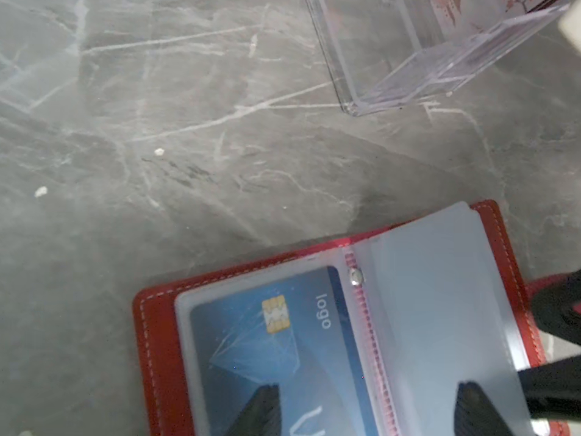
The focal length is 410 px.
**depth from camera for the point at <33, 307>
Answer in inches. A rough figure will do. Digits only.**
6

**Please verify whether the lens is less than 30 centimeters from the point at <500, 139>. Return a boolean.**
True

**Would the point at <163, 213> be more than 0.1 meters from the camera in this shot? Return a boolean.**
True

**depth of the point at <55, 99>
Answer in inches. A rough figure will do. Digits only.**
7

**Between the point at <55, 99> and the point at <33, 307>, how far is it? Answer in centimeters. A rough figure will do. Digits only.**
7

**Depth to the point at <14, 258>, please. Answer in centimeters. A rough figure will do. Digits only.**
16

